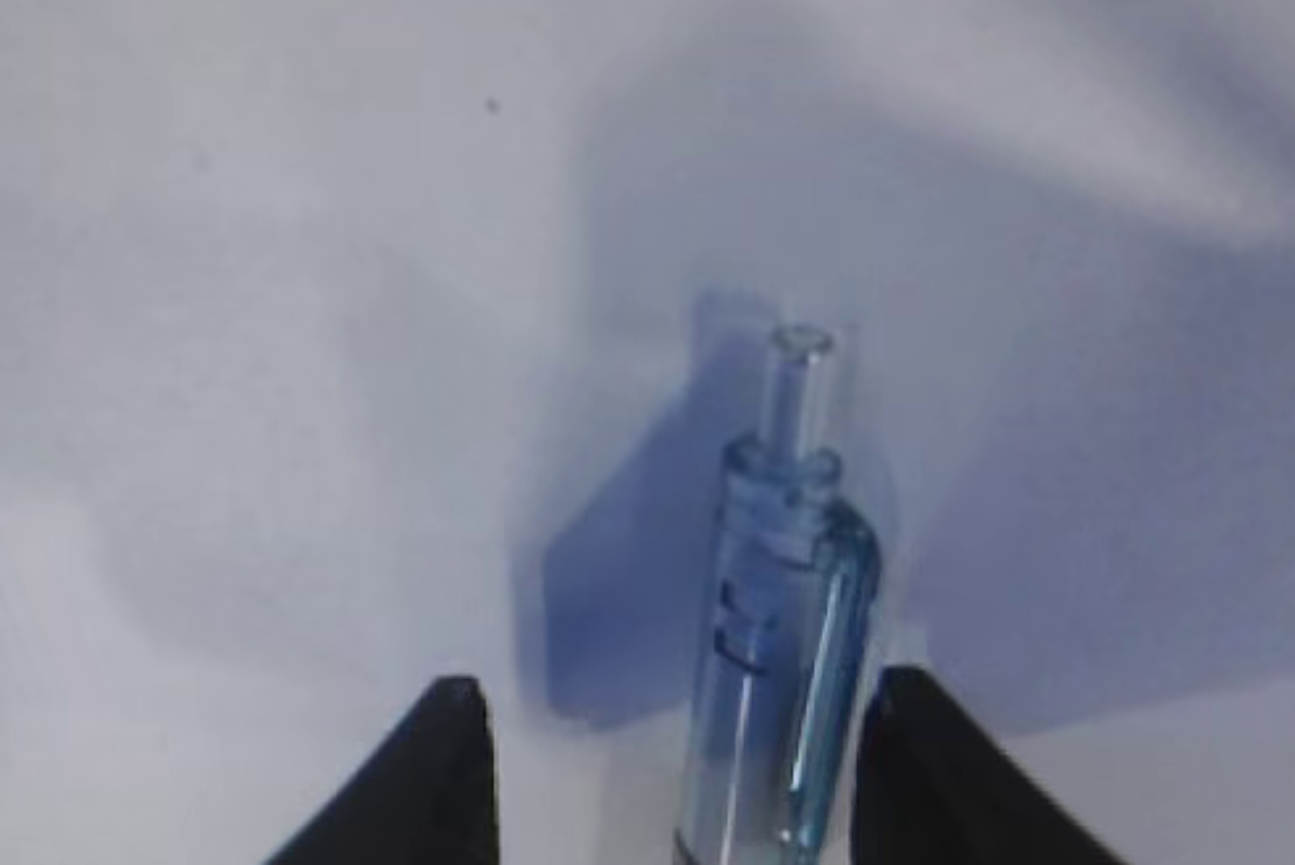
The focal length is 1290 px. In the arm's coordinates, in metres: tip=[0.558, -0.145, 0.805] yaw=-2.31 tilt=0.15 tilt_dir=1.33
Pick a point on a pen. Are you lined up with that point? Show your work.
Pen: at (765, 729)
Spot straight below the gripper: (674, 651)
Gap right in the image ≈ 0.009 m
Gap up in the image ≈ -0.003 m
Image right, in the arm's axes = (cos(yaw), sin(yaw)) = (cos(-2.31), sin(-2.31)) = (-0.674, -0.739)
Image up, in the arm's axes = (-sin(yaw), cos(yaw)) = (0.739, -0.674)
Move = gap right × image right + gap up × image up = 0.009 × (-0.674, -0.739) + (-0.003) × (0.739, -0.674) = (-0.008, -0.005) m
Goal = tip + move = (0.558, -0.145) + (-0.008, -0.005) = (0.550, -0.150) m
Distance to move = √((-0.008)² + (-0.005)²) = 0.009 m
Lined up (within 0.02 m)? 0.009 < 0.02, so yes
